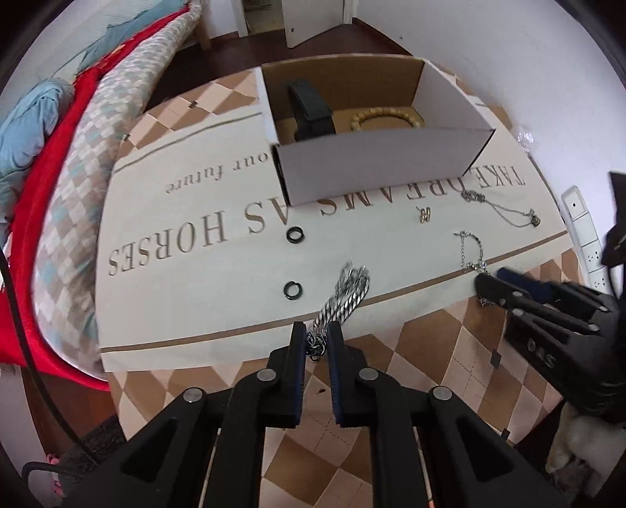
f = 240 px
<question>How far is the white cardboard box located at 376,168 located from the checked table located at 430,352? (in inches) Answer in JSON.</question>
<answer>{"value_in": 5.6}</answer>
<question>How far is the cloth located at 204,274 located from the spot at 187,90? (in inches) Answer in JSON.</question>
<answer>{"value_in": 56.0}</answer>
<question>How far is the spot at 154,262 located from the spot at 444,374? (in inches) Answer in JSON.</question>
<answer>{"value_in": 10.2}</answer>
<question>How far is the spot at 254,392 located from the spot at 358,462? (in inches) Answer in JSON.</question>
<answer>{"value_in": 5.4}</answer>
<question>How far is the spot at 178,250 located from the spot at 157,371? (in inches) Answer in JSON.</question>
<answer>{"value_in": 4.2}</answer>
